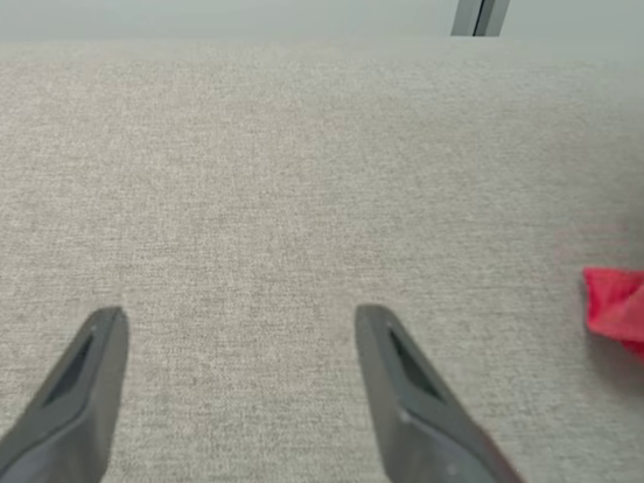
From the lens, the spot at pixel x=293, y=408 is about 17 cm away.
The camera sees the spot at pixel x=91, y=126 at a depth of 28 cm.
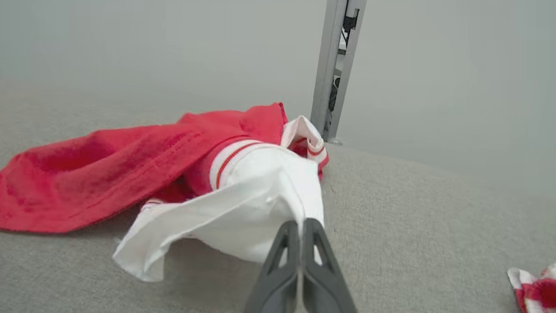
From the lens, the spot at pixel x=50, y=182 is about 23 cm away.
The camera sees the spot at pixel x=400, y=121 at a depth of 62 cm.
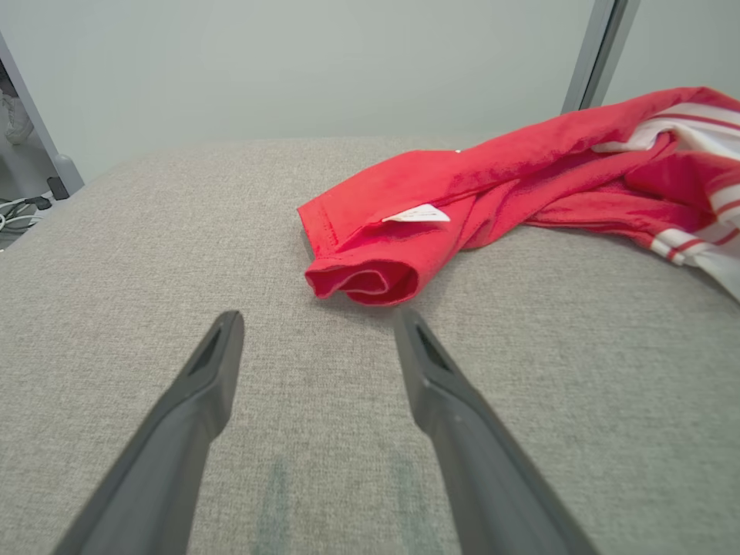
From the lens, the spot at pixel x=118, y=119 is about 64 cm away.
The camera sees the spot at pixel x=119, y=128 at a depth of 65 cm.
